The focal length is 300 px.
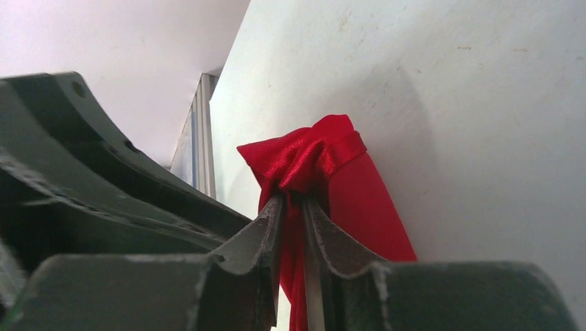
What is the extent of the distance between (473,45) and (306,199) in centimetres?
8.4

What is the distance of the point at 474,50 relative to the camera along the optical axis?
9.9 cm

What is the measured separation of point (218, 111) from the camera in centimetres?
36.7

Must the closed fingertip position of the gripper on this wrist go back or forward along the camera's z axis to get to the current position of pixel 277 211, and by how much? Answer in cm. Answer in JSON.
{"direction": "back", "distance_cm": 3.2}

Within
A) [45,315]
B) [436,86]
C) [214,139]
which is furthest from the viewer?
[214,139]

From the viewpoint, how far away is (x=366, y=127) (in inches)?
5.49

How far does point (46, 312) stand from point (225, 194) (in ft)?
0.922

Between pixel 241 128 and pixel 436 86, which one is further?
pixel 241 128

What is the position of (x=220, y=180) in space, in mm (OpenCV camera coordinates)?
(-83, 16, 328)

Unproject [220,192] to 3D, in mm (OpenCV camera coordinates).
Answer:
(-82, 29, 323)

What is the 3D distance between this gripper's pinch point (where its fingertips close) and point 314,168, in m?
0.029

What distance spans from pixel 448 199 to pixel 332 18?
0.126 m

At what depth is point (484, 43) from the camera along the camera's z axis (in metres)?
0.096

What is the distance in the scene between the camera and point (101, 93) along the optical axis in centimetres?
46.6

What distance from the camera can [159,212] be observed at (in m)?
0.119

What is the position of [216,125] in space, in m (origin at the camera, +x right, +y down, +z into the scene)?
(-0.098, -0.050, 0.369)

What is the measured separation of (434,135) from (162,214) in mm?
109

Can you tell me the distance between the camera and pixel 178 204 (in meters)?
0.142

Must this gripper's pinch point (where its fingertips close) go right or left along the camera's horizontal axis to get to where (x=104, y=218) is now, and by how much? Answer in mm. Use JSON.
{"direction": "left", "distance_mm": 69}

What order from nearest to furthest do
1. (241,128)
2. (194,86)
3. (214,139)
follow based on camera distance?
(241,128) → (214,139) → (194,86)

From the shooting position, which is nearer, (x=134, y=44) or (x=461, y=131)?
(x=461, y=131)

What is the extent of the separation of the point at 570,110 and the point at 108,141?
16.3 cm

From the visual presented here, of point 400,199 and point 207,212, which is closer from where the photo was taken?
point 400,199

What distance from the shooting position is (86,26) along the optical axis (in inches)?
14.85

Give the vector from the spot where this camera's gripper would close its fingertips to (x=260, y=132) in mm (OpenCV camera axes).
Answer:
(-27, -44, 96)

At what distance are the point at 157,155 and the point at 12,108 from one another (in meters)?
0.562

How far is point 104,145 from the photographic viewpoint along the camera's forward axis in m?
0.128
